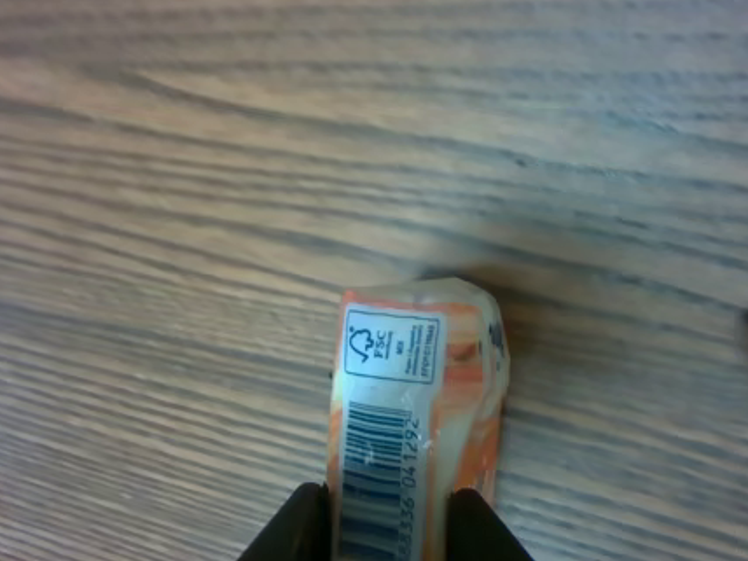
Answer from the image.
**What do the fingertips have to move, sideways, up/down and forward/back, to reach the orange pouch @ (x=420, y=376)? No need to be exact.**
right 0 inches, then up 1 inch, then forward 0 inches

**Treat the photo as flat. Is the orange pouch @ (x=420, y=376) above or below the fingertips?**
above

